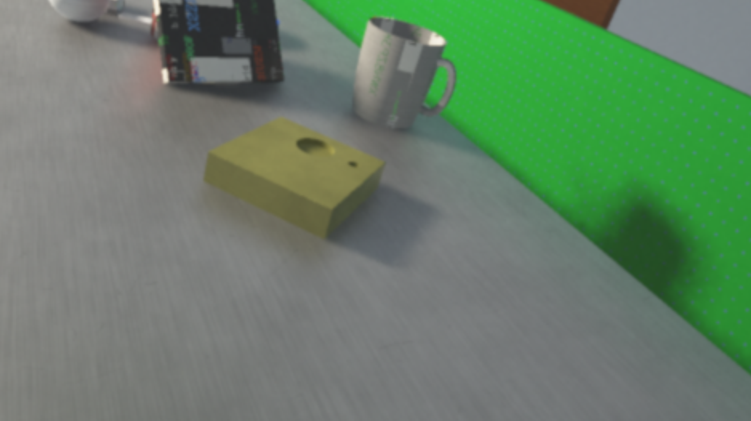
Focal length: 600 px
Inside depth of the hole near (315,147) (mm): 6 millimeters
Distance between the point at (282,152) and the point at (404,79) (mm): 210 millimeters
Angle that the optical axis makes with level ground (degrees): 30°
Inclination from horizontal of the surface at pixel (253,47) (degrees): 56°
